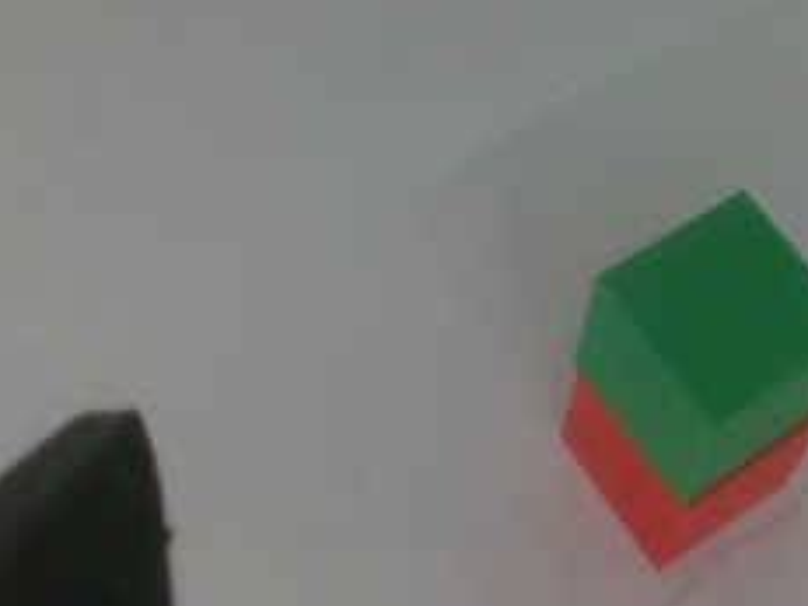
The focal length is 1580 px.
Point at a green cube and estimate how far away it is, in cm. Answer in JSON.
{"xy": [718, 331], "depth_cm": 40.0}
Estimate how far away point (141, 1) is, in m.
0.604
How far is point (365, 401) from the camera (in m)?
0.512
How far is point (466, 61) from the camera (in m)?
0.609
